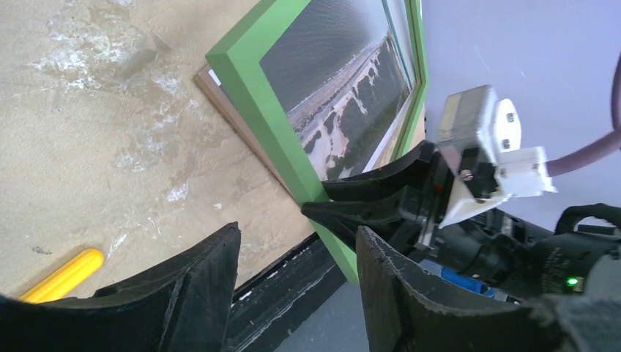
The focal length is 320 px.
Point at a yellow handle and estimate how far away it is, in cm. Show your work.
Position in the image: (53, 289)
Edges: (57, 270), (71, 290)
Size in the image = √((71 − 57)² + (290 − 270)²) = 24 px
True size ≈ 1.8 cm
Distance from the camera = focal length × true size / size in the image = 320 × 1.8 / 24 = 24.0 cm
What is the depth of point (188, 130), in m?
0.31
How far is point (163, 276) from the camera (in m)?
0.08
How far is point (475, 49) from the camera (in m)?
0.64
